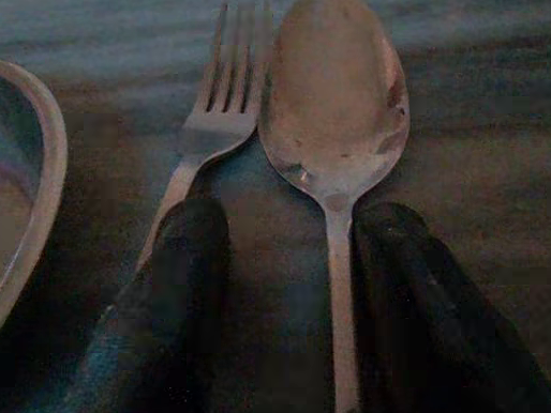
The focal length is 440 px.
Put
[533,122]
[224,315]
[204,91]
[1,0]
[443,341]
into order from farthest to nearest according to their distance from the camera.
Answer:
[1,0], [204,91], [533,122], [224,315], [443,341]

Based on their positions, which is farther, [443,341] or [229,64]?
[229,64]

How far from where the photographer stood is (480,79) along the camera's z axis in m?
0.126

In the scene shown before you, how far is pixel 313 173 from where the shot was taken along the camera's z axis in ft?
0.380

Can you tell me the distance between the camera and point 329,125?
0.121m

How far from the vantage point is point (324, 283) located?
98 mm

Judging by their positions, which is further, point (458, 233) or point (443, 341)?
point (458, 233)

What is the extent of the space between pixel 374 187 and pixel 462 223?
24 millimetres

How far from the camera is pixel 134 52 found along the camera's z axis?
168mm

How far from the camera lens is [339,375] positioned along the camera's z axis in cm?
8.7

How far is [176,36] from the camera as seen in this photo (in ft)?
0.555

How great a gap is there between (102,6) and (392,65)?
148 millimetres

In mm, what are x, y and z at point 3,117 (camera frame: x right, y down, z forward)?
(-77, -25, 117)

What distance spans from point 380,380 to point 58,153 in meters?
0.083

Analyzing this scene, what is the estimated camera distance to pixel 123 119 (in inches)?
5.55

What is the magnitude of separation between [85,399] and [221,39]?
5.32 inches

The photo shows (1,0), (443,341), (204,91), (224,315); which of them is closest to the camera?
(443,341)

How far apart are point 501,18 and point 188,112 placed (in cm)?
10.5

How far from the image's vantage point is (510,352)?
0.062 m

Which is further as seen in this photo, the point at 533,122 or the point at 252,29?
the point at 252,29

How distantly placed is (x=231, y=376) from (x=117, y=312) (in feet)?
0.113

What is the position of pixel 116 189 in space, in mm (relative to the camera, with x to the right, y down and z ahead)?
(-46, -5, 122)

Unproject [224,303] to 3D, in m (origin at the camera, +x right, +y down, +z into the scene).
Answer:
(-0.011, 0.021, 0.092)
